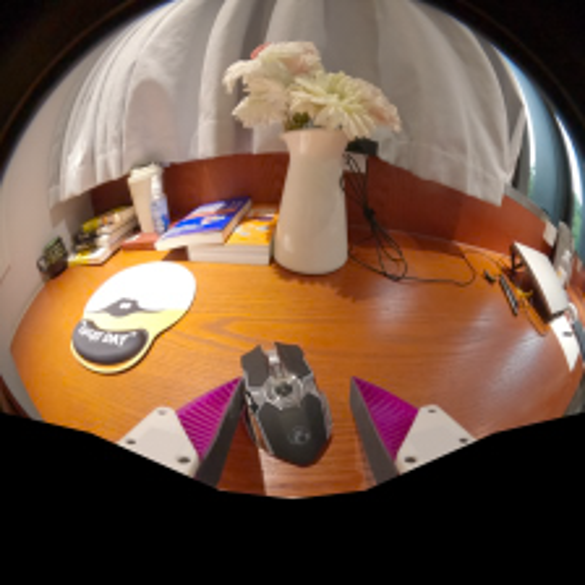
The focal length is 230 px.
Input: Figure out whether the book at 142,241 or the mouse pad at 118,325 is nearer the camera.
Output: the mouse pad
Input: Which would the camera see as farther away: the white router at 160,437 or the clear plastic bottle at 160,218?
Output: the clear plastic bottle
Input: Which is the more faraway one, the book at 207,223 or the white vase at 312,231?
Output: the book
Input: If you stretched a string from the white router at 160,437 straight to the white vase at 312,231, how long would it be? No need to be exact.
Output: 31 centimeters
